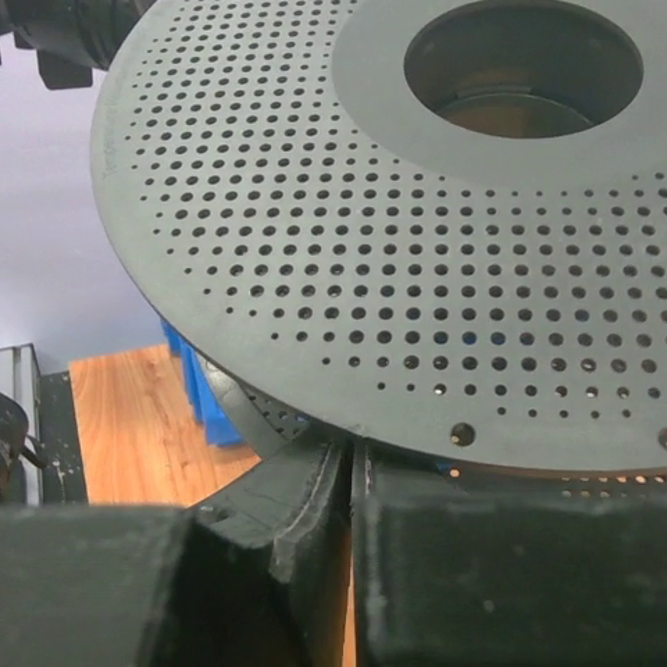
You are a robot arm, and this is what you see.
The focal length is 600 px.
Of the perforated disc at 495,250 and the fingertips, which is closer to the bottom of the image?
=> The fingertips.
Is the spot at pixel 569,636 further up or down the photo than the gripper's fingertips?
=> Down.
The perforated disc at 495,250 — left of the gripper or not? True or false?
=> False.
